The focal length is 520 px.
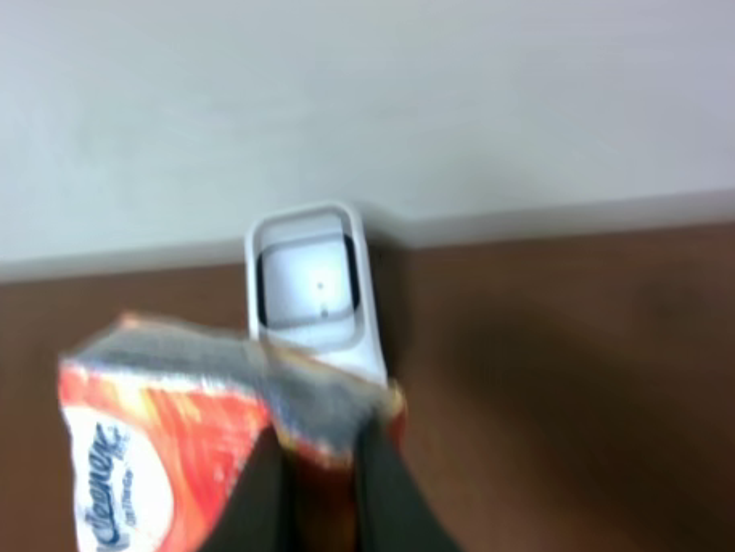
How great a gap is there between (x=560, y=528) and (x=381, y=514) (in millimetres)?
288

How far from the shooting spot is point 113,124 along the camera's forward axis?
0.375 m

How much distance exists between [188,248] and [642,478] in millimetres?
390

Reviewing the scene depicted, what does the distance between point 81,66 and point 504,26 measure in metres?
0.277

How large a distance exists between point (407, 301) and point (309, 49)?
204 millimetres

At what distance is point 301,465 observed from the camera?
0.080 meters

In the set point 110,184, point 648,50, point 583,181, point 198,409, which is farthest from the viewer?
point 110,184

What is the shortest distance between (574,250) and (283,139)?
243 millimetres

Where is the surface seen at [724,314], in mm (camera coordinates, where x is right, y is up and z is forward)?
(237, -26, 374)

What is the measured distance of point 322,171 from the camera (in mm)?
396

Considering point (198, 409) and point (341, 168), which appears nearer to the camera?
point (198, 409)

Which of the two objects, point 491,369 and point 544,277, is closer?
point 491,369

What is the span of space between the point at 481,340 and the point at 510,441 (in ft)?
0.252

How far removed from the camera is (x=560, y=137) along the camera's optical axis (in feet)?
1.189

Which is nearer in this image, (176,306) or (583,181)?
(583,181)

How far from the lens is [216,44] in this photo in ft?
1.061

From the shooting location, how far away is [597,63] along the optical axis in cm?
32.2

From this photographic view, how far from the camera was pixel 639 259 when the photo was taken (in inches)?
16.24

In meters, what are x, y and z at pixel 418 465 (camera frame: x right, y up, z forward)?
(0.032, -0.123, 0.343)

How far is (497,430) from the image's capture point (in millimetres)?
349

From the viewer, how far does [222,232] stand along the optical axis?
1.498 ft

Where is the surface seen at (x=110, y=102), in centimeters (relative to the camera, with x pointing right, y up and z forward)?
(-18.7, 12.7, 36.0)

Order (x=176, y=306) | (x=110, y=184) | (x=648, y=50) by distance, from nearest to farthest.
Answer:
(x=648, y=50) < (x=110, y=184) < (x=176, y=306)
